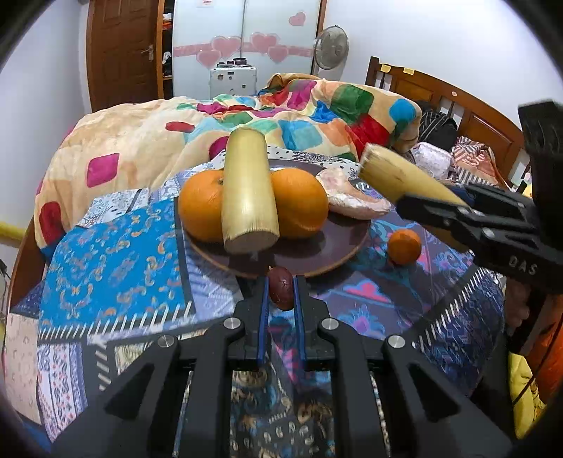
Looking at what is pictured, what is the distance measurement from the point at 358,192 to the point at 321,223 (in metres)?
0.07

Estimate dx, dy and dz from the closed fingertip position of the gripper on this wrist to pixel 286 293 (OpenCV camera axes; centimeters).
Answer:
(0.2, 0.1, -1.6)

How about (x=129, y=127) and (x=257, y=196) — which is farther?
(x=129, y=127)

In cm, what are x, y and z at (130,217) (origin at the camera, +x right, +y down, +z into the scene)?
(-18.0, -1.2, 21.1)

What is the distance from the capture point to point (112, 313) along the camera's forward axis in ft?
0.43

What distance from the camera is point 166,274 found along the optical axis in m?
0.17

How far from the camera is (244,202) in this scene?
0.13 meters

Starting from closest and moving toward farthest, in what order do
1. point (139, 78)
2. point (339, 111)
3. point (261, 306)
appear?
point (261, 306)
point (339, 111)
point (139, 78)

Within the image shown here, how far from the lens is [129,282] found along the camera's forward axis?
15.6cm

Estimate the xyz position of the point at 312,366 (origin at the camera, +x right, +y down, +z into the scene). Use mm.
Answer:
(11, 50, 65)

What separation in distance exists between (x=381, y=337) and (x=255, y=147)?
177 mm

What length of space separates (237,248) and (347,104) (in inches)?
27.53

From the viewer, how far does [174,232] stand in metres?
0.20

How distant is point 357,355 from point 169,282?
16.0 centimetres

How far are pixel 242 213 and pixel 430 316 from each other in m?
0.18

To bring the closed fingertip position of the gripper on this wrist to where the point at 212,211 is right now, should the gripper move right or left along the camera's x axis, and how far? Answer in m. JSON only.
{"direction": "left", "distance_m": 0.053}

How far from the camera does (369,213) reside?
7.66 inches

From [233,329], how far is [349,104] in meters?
0.75

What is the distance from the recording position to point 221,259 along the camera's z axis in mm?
168

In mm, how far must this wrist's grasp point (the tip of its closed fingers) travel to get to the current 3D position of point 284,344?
47

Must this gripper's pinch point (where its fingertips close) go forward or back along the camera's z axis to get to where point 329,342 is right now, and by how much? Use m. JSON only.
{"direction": "back", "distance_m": 0.060}

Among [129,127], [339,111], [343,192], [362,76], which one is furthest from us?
[362,76]

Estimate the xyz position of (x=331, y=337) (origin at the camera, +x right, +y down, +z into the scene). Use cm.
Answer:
(1.8, 4.0, 7.0)

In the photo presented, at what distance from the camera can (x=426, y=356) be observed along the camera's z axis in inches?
4.74

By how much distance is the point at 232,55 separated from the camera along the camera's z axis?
1.42 m

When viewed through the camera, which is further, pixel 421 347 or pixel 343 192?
pixel 343 192
